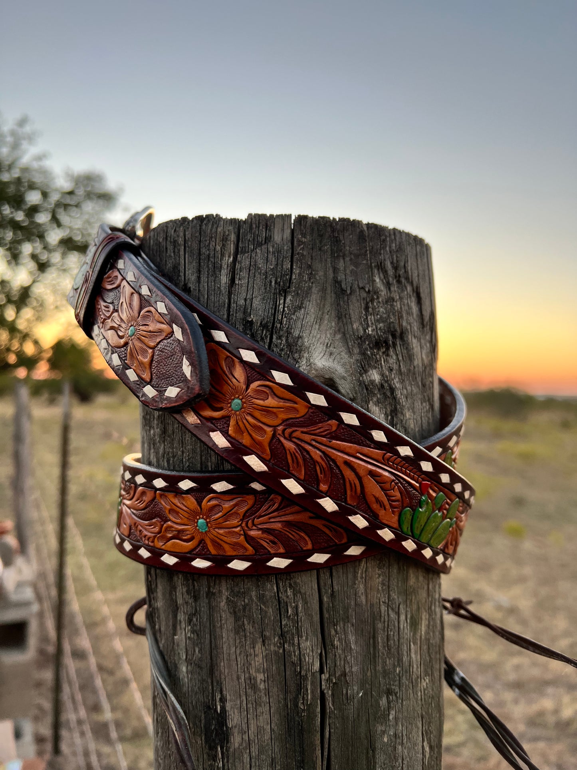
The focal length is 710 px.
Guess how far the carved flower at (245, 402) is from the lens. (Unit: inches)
10.9 inches
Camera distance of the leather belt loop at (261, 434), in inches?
10.8 inches
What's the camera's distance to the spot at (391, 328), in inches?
12.1 inches
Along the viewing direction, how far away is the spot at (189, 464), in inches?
11.9 inches
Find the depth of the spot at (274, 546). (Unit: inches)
11.0 inches
